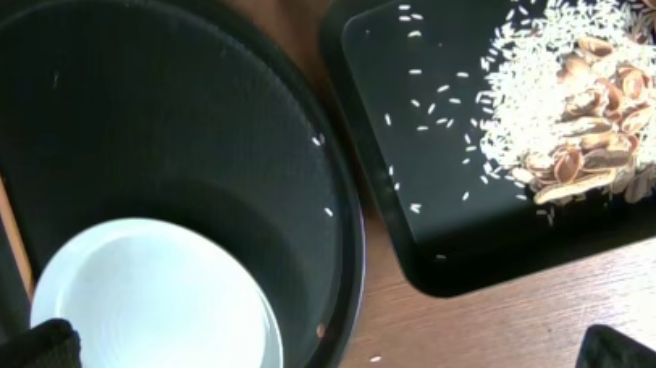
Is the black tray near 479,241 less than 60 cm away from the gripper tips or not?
yes
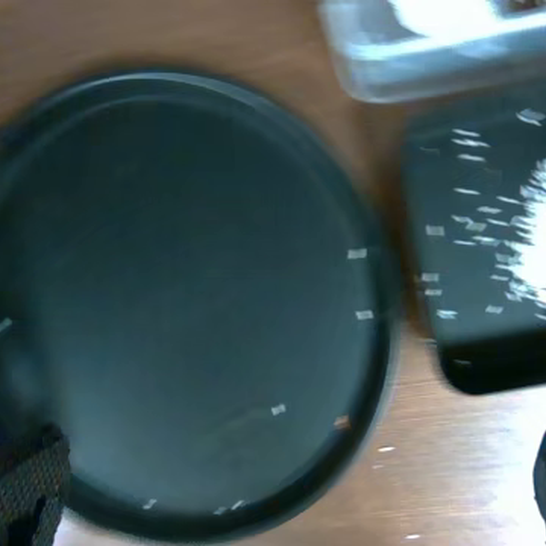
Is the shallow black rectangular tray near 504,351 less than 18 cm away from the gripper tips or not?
no
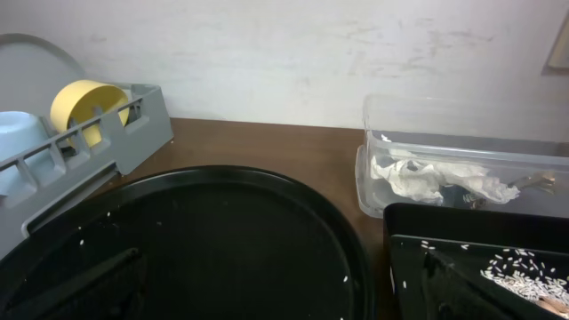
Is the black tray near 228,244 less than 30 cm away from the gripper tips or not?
yes
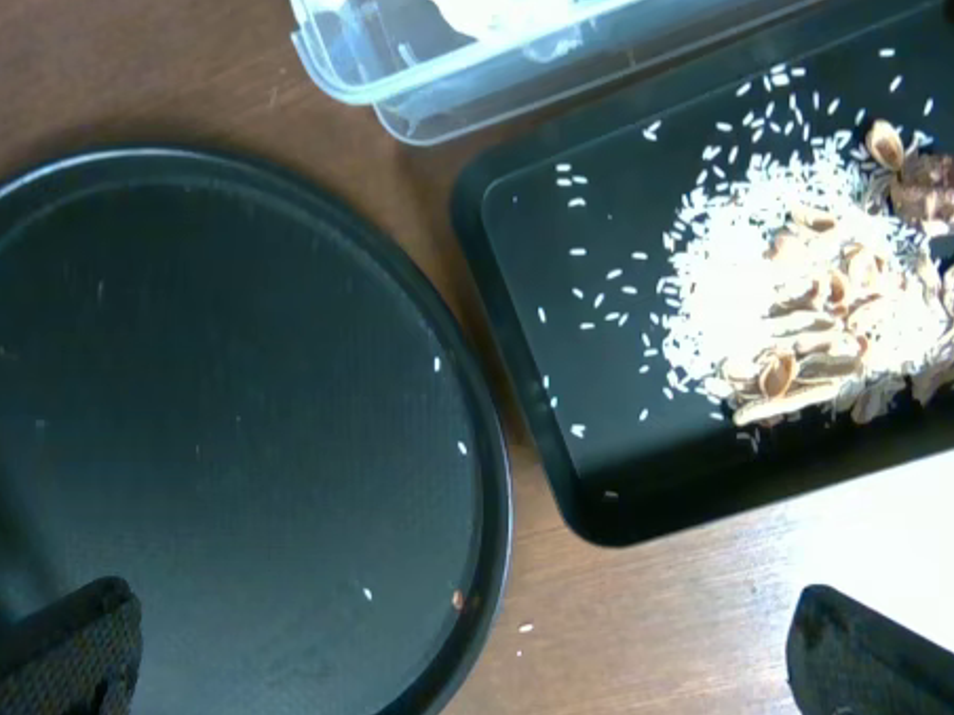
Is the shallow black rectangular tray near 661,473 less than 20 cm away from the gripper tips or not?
no
